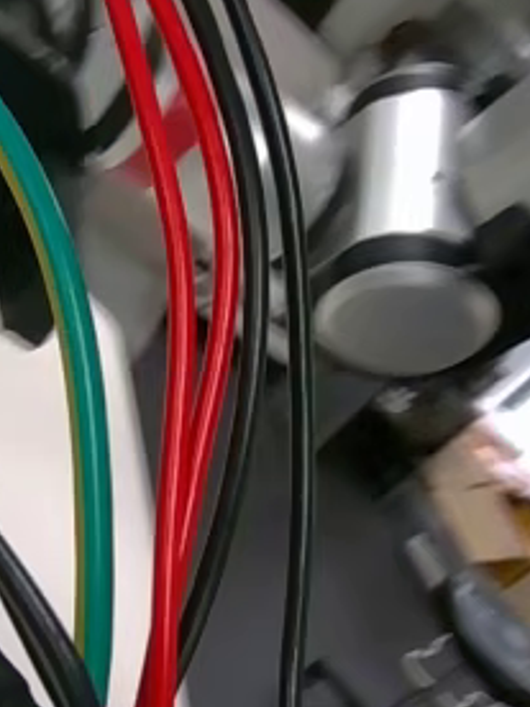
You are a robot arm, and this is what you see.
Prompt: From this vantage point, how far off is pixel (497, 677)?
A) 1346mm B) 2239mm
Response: A)

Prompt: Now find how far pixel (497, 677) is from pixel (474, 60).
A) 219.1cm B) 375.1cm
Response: A)

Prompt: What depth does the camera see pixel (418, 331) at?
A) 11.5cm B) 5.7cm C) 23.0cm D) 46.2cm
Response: D)

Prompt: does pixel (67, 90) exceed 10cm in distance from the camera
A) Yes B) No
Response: A)

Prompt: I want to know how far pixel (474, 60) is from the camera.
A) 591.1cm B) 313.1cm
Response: B)

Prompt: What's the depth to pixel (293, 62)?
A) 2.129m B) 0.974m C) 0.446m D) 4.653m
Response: A)

